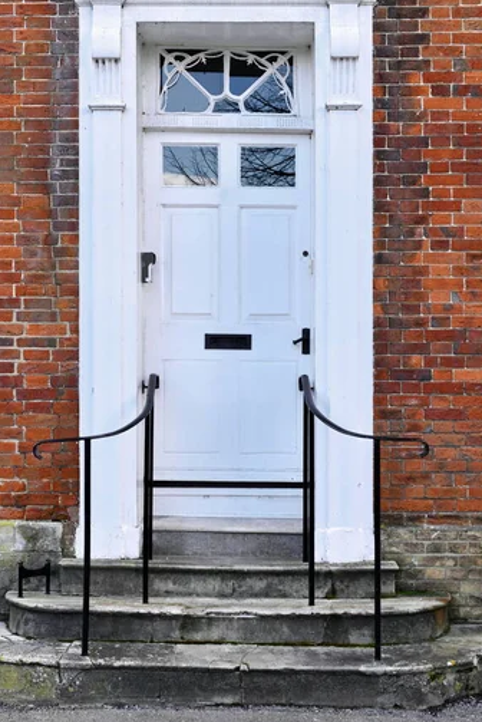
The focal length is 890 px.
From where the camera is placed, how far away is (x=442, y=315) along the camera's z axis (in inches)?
191

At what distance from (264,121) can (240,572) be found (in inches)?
97.6

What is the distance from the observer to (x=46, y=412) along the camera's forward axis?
191 inches

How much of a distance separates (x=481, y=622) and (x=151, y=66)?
11.7 feet

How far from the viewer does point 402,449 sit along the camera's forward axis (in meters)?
4.85

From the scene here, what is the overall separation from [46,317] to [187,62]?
66.0 inches

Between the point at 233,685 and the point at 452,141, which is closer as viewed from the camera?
the point at 233,685

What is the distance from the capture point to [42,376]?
4.85 metres

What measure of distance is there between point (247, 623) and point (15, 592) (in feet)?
4.18

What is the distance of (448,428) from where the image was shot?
190 inches

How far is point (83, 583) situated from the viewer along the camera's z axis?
425 centimetres

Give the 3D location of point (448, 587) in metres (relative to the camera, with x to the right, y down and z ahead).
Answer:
(1.10, 1.20, 4.79)

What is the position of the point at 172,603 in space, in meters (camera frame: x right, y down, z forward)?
(-0.34, 1.20, 4.43)

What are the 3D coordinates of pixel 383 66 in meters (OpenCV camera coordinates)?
(0.77, -1.59, 4.83)

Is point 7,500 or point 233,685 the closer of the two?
point 233,685

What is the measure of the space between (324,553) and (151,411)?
1218 mm

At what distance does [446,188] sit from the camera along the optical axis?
4824mm

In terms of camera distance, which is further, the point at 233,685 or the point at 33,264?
the point at 33,264

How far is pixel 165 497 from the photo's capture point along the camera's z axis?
201 inches

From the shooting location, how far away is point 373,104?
15.8 ft

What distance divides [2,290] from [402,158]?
7.51ft
